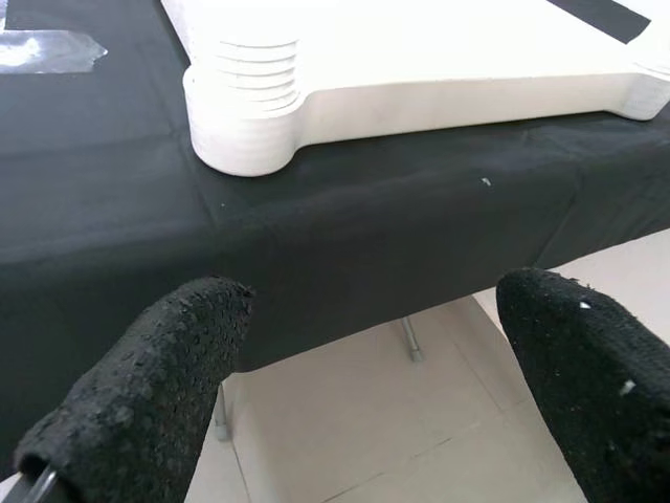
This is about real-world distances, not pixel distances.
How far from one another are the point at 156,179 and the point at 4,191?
0.063 meters

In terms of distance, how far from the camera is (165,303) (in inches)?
3.06

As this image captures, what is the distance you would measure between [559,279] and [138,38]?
0.324m

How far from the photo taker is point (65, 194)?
19.6cm

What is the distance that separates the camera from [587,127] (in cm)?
34.6

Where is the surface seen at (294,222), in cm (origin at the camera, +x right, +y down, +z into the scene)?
(-2.3, -1.6, 22.0)

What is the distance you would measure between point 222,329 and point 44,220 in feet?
0.479

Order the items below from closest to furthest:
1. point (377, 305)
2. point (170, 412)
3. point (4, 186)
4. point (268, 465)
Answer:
point (170, 412), point (4, 186), point (377, 305), point (268, 465)

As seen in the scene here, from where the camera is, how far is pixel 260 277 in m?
0.227

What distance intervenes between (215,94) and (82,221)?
8.4 cm

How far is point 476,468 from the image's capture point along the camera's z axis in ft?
2.943

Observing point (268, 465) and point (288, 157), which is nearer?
point (288, 157)

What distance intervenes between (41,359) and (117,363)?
6.94 inches

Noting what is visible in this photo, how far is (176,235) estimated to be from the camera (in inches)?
7.80

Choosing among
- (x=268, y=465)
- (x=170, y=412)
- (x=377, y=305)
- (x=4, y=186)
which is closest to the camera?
(x=170, y=412)

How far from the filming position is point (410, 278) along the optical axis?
0.291 metres

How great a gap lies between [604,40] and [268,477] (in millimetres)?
839

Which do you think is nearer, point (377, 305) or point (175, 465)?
point (175, 465)

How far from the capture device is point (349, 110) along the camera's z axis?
0.251 metres

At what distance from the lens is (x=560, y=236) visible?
0.346 m

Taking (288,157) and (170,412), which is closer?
(170,412)

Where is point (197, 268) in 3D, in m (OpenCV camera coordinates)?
(-0.068, 0.007, 0.204)

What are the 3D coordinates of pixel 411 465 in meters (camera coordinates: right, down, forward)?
(0.151, 0.434, 0.874)
